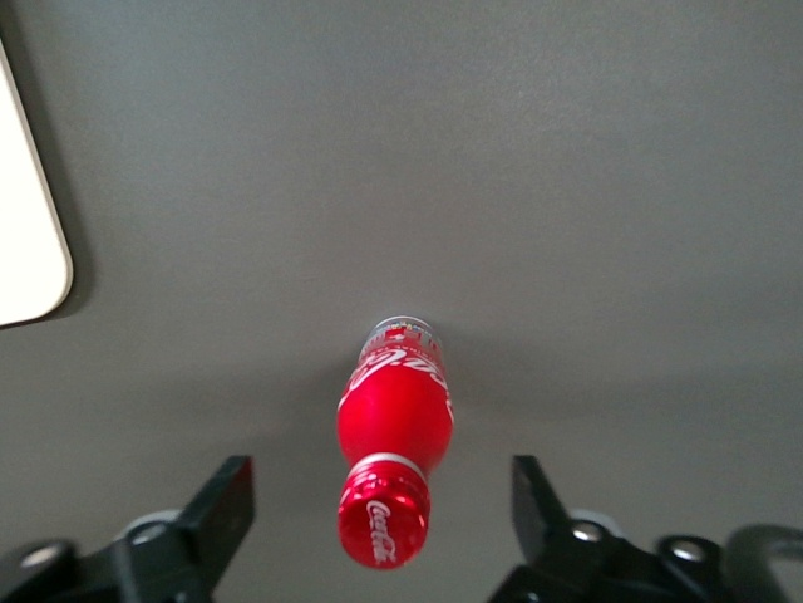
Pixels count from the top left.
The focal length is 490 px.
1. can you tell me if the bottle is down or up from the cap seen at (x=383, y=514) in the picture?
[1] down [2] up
2
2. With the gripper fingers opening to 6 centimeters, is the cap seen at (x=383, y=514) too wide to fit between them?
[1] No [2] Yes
1
